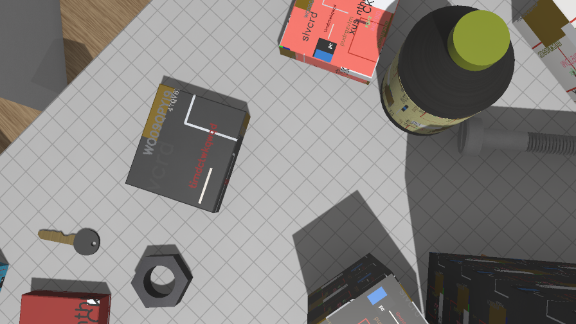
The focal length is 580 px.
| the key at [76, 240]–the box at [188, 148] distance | 12 centimeters |
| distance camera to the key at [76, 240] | 47 centimeters |
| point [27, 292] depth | 45 centimeters |
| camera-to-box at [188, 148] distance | 44 centimeters |
